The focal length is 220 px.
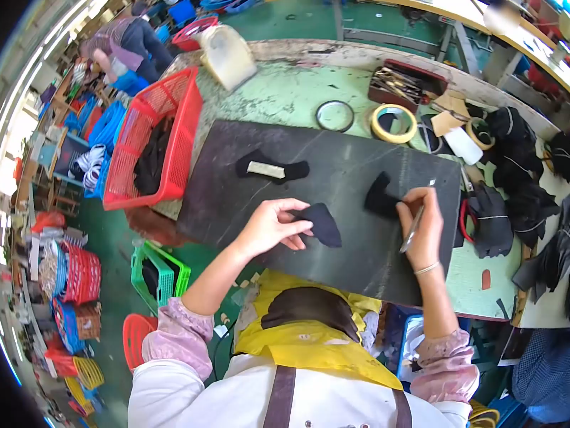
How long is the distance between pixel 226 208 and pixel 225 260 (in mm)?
166

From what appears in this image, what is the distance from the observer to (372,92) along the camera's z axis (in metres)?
0.42

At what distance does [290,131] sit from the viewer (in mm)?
447

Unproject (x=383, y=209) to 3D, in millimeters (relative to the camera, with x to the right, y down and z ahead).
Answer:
(176, -7, 367)

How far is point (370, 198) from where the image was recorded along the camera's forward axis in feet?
1.23

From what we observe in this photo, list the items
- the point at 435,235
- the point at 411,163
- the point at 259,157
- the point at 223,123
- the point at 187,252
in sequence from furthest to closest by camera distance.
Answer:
the point at 187,252
the point at 223,123
the point at 259,157
the point at 411,163
the point at 435,235

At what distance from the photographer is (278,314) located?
444 mm

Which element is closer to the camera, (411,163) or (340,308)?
(411,163)

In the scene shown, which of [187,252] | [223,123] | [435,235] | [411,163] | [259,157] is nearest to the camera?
[435,235]

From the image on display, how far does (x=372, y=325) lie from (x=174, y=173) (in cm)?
61.2

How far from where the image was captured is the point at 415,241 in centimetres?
29.1

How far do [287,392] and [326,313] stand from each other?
278mm

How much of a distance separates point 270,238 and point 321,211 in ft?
0.33

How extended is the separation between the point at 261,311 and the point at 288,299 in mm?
69

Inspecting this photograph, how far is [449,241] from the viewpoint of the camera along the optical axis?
32.8 cm

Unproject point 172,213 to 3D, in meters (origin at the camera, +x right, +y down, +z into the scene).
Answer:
(-0.298, 0.001, 0.522)

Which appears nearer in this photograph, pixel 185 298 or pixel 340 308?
pixel 185 298

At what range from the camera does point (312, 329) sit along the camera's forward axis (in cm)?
38.2

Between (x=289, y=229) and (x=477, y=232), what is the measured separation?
0.38 meters

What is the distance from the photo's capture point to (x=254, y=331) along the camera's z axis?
1.397ft

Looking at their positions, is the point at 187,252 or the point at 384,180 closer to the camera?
the point at 384,180

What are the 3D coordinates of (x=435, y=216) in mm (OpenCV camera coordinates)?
(231, 6, 280)

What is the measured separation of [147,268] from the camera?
1.19m
